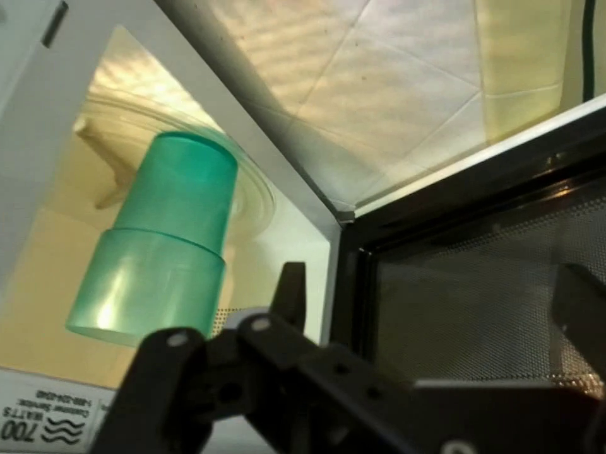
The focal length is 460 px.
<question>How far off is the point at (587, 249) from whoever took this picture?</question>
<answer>approx. 302 mm</answer>
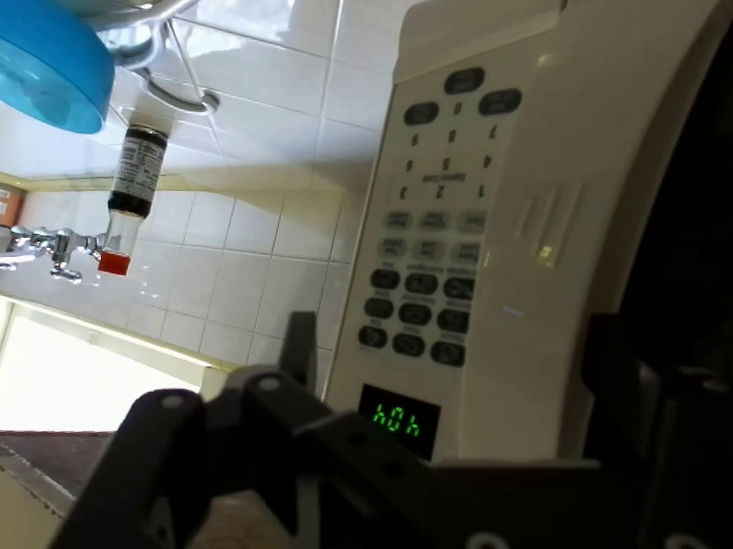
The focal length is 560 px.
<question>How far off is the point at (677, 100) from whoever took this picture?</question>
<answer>approx. 158 mm</answer>
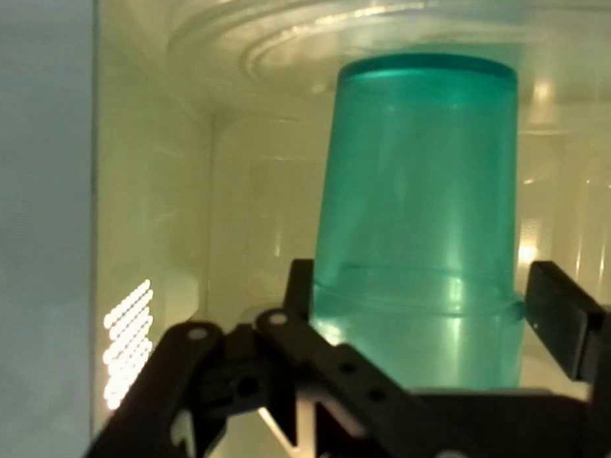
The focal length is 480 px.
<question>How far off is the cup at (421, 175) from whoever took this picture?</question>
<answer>approx. 153 mm</answer>
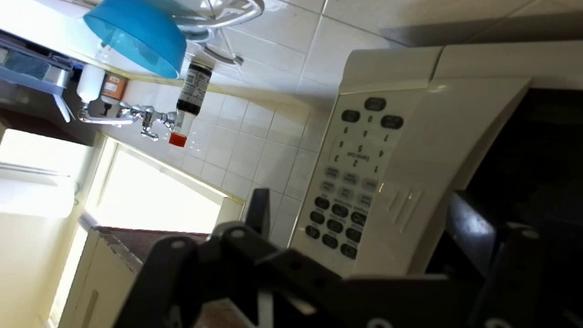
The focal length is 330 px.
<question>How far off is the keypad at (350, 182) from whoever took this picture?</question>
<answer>approx. 246 mm</answer>
